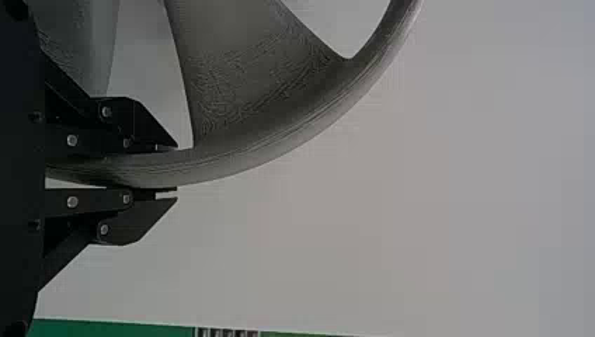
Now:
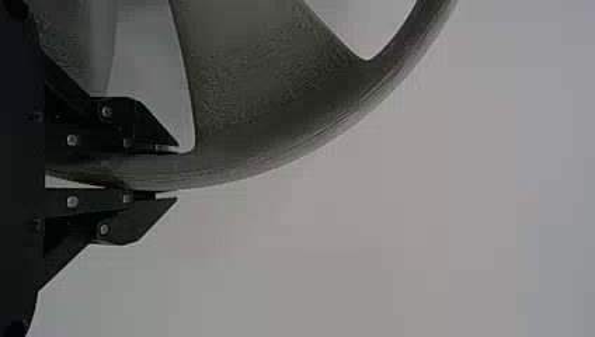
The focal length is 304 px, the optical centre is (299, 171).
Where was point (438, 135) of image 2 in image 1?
[390, 148]
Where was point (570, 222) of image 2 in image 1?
[498, 219]
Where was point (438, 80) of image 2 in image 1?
[390, 104]
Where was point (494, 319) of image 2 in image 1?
[438, 299]
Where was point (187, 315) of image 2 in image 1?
[185, 294]
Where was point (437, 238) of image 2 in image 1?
[390, 231]
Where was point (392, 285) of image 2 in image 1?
[353, 270]
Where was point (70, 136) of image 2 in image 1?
on the gripper
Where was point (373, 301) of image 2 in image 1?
[338, 283]
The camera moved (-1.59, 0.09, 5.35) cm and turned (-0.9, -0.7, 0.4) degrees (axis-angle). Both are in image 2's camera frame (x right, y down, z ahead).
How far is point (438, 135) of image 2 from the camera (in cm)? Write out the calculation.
Match in image 1: (390, 148)
Lens distortion: small
With the camera's turn undone = (390, 148) rotated by (0.9, 0.7, -0.4) degrees = (394, 142)
Parallax in x = 394 - 438 = -44 px
Pixels from centre = 394 - 299 = 95 px
Depth = (focal length * move right - pixels from centre * move ahead) / parallax = (304 * (-1.59) - 95 * 5.35) / (-44) = (-483.36 - 508.25) / (-44) = -991.61 / (-44) = 22.5 cm
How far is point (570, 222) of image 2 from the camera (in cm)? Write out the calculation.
Match in image 1: (498, 219)
Lens distortion: small
With the camera's turn undone = (498, 219) rotated by (0.9, 0.7, -0.4) degrees = (503, 213)
Parallax in x = 503 - 570 = -67 px
Pixels from centre = 503 - 299 = 204 px
Depth = (focal length * move right - pixels from centre * move ahead) / parallax = (304 * (-1.59) - 204 * 5.35) / (-67) = (-483.36 - 1091.4) / (-67) = -1574.76 / (-67) = 23.5 cm
